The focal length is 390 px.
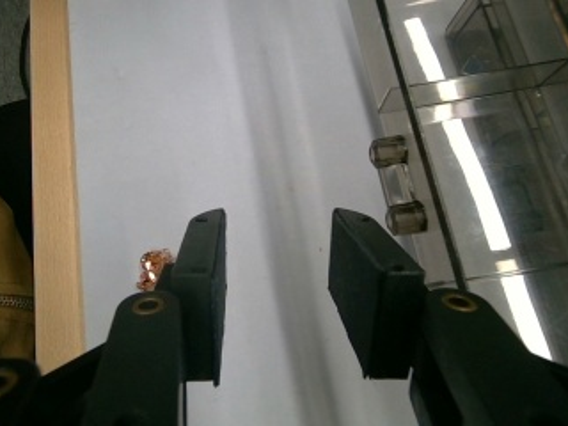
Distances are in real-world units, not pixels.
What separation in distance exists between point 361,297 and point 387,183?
0.07m

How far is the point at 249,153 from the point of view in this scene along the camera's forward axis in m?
0.22

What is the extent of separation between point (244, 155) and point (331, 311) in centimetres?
9.8

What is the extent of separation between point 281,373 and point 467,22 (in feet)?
0.73

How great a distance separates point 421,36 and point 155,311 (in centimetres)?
25.5

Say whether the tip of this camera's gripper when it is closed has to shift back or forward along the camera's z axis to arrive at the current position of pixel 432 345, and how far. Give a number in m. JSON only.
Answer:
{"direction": "back", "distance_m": 0.046}

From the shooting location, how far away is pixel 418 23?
258 millimetres

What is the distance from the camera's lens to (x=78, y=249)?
197 mm

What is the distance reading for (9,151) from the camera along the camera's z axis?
0.29 m

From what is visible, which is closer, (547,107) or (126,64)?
(547,107)

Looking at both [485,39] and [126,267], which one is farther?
[485,39]

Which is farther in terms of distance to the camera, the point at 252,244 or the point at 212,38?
the point at 212,38

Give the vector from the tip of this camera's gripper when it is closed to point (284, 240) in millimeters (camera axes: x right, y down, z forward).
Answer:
(2, 8, 97)

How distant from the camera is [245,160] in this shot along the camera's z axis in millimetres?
219

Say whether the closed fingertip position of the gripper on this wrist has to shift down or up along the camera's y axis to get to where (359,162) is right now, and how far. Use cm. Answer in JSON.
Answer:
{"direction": "up", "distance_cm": 3.6}

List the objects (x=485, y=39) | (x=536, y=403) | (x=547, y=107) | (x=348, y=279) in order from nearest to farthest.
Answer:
(x=536, y=403)
(x=348, y=279)
(x=547, y=107)
(x=485, y=39)

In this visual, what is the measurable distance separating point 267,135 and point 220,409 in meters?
0.15

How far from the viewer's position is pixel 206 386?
0.19 meters

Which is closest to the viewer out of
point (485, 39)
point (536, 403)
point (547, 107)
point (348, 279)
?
point (536, 403)

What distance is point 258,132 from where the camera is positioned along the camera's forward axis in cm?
22.5

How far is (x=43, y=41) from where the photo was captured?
240 millimetres

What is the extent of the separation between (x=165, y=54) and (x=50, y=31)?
3.34 inches

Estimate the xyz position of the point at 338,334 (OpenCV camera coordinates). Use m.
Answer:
(0.027, 0.062, 0.200)

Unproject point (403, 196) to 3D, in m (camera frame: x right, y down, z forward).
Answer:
(0.041, -0.006, 0.139)

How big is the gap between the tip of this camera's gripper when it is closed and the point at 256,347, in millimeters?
102

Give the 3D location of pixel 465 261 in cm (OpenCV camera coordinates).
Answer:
(9.7, 2.6, 21.7)

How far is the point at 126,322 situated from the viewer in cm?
6.2
